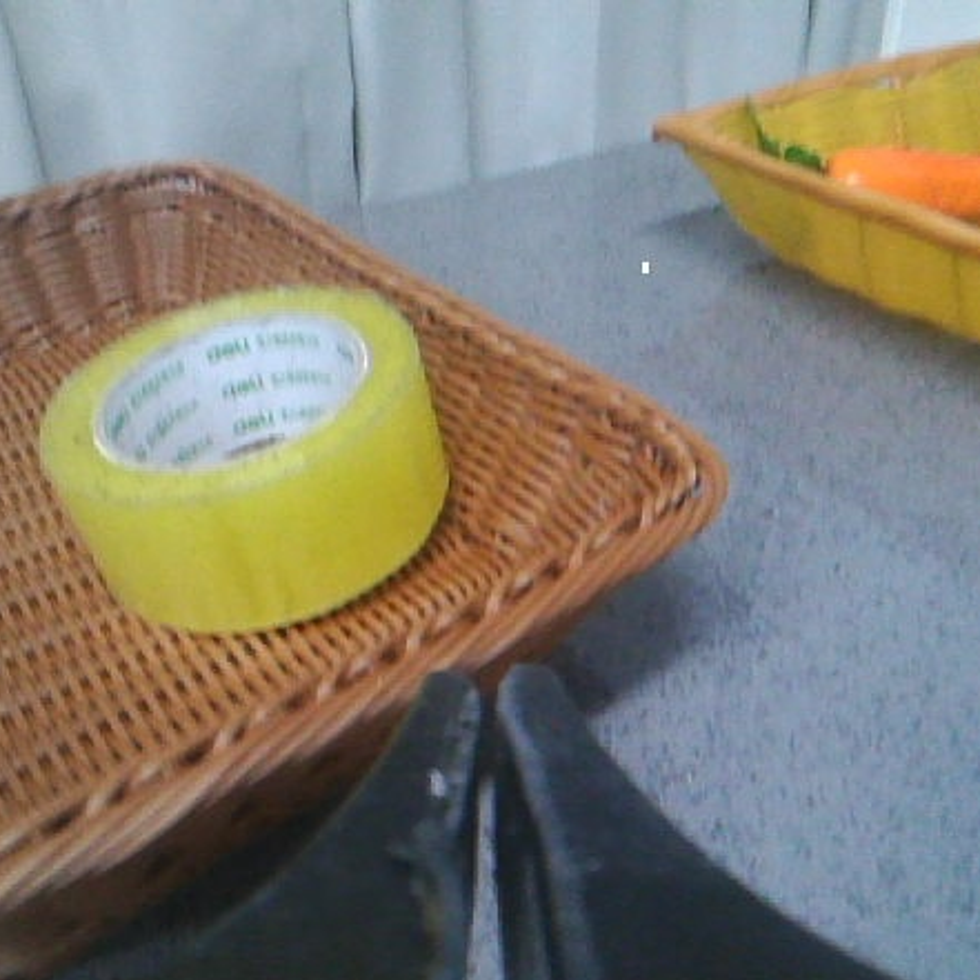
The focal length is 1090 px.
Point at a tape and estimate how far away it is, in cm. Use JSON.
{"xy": [270, 498], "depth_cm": 28.1}
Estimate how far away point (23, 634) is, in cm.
31.8
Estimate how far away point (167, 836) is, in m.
0.199
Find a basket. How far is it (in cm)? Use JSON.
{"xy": [7, 761], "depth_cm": 27.6}
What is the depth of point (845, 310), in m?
0.492
